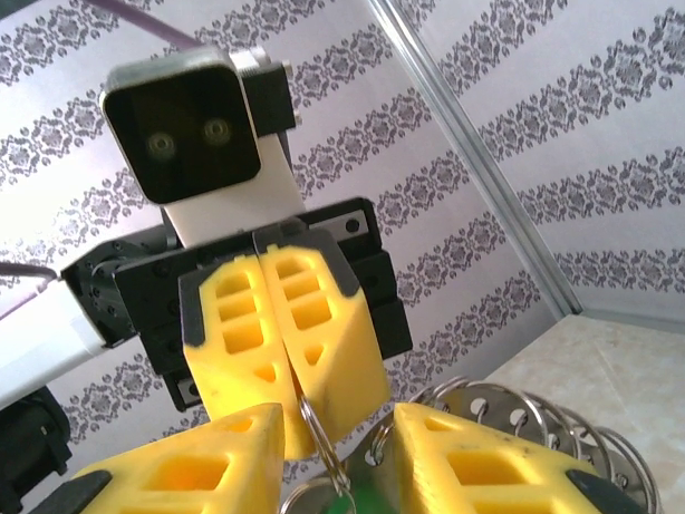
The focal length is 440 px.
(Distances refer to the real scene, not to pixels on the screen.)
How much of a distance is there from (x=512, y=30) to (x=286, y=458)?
0.658 m

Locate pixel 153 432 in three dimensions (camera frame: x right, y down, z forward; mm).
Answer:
(-320, 296, 731)

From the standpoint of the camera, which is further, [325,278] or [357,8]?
[357,8]

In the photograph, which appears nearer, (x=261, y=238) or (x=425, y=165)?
(x=261, y=238)

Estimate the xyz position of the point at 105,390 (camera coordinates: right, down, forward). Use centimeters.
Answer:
(-39.4, 22.2, 71.7)

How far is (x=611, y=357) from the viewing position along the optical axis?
2.047 ft

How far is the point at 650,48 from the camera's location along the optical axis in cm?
45.6

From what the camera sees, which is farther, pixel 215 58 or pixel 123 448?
pixel 123 448

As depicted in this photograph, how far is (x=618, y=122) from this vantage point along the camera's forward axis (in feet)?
1.765

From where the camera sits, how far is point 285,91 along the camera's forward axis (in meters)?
0.153

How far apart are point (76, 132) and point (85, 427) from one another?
1.599ft

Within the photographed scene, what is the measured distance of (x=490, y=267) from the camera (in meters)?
0.837

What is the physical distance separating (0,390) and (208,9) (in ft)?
2.231

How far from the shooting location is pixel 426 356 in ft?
2.673

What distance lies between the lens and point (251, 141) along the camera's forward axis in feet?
0.489

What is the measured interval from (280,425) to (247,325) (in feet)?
0.120

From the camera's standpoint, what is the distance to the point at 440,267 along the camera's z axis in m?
0.820
